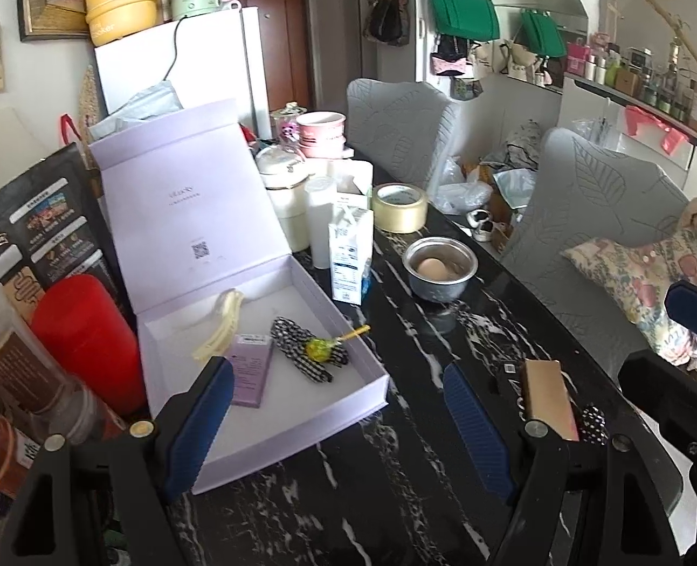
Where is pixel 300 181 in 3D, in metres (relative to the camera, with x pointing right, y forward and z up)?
(-0.068, 0.453, 0.145)

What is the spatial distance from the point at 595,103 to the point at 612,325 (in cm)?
134.0

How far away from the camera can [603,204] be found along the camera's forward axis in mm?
455

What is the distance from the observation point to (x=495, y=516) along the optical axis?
0.231 m

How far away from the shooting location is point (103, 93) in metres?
0.664

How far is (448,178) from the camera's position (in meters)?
2.033

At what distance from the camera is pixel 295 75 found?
3.296 m

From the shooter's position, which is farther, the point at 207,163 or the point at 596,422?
the point at 207,163

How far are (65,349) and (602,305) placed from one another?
74.7 cm

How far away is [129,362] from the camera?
0.291 meters

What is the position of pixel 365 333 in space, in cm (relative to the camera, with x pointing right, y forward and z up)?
(2.1, 40.5, -6.3)

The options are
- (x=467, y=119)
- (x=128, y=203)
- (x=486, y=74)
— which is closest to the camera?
(x=128, y=203)

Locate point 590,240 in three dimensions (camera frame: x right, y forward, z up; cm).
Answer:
(42.2, 46.0, 6.9)

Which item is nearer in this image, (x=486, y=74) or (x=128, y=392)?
(x=128, y=392)

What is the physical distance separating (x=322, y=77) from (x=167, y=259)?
11.772ft

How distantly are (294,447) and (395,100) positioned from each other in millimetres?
815

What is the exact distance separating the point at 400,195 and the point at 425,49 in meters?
1.579

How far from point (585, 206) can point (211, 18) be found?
3.454 feet

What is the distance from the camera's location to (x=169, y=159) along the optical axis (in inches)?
15.58

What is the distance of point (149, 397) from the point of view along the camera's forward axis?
270 mm

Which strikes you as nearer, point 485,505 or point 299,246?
point 485,505

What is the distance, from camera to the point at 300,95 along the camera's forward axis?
3477 millimetres

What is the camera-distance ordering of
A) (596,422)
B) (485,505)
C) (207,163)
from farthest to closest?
(207,163) → (596,422) → (485,505)
